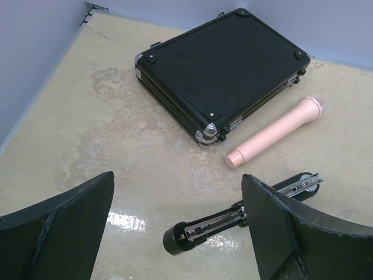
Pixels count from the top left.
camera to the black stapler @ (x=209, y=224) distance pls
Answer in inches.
Roughly 10.2in.
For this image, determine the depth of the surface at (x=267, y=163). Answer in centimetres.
Maybe 39.7cm.
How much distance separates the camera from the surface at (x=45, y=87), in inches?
Looks like 16.7in.
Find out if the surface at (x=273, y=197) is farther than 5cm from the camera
yep
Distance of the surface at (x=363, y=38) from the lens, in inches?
Maybe 20.5in.
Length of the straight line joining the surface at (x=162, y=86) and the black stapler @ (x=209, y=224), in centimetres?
About 23.6cm, straight-line.
